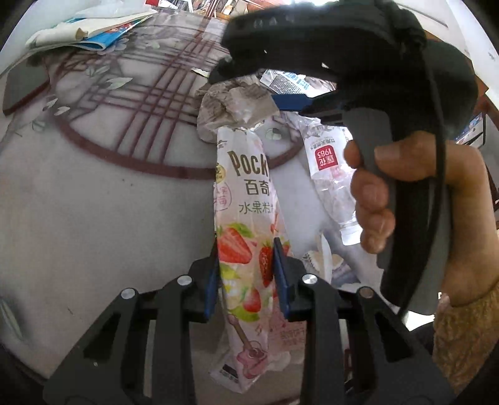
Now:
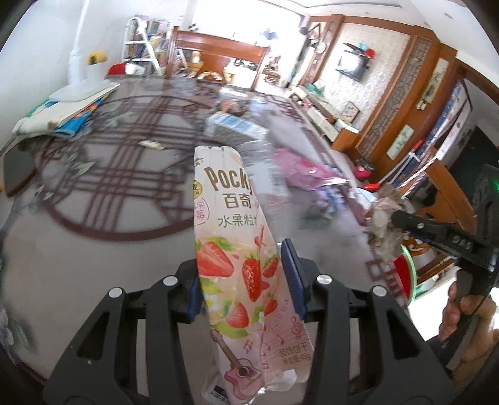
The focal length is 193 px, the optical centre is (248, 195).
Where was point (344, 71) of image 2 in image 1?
hidden
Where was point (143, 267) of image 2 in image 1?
[207, 215]
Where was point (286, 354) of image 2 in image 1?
moved
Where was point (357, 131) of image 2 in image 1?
hidden
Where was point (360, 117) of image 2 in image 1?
hidden
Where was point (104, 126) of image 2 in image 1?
[143, 45]
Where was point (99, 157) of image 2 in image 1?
[139, 74]
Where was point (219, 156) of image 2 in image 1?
moved
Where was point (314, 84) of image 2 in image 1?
hidden
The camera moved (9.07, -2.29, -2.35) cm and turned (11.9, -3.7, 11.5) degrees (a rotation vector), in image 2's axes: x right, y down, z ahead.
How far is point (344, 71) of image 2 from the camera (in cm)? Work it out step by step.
Match in image 1: hidden, so can't triangulate
Estimated depth ≈ 257.9 cm
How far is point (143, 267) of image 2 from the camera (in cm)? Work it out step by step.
Match in image 1: (207, 215)
Lens distortion: too large to triangulate
Estimated depth ≈ 16.4 cm
